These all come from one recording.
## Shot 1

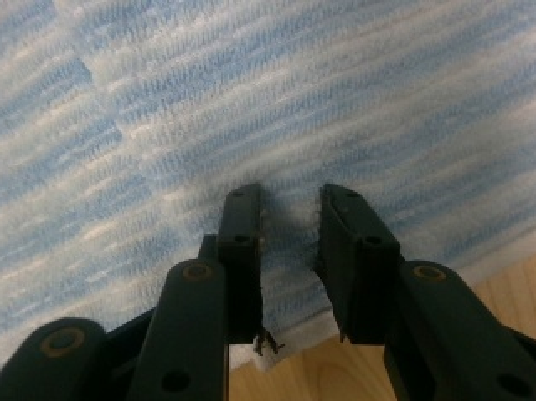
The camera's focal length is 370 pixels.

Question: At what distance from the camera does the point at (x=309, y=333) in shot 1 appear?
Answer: 12.0 cm

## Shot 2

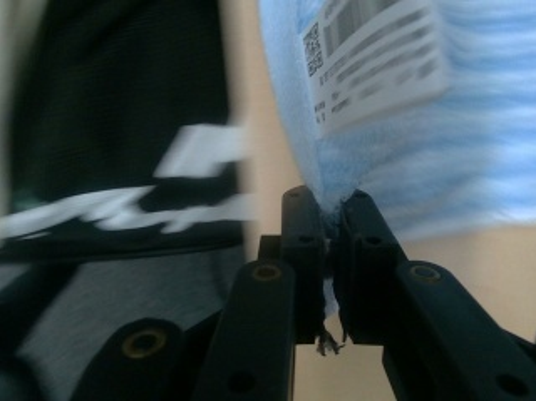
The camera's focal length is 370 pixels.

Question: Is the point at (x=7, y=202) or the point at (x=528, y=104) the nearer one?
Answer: The point at (x=528, y=104)

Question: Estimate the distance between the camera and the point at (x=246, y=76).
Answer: 18.6 cm

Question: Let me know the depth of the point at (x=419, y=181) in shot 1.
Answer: 12.8 cm

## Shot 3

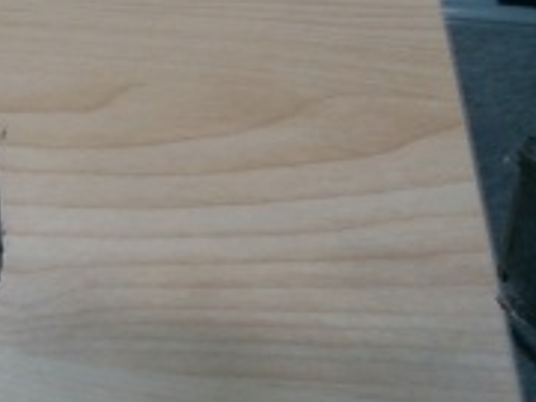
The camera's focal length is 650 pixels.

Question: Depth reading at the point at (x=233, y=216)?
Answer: 15.8 cm

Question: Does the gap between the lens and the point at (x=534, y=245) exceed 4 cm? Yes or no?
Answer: Yes

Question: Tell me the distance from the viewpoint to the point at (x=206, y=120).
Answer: 17.8 cm

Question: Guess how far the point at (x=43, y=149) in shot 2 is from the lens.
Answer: 21.0 cm

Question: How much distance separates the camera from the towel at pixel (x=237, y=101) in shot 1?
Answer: 12.4 cm

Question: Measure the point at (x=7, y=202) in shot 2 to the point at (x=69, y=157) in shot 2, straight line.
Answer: 5.0 cm

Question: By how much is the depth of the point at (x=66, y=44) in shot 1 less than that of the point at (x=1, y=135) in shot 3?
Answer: 5.4 cm

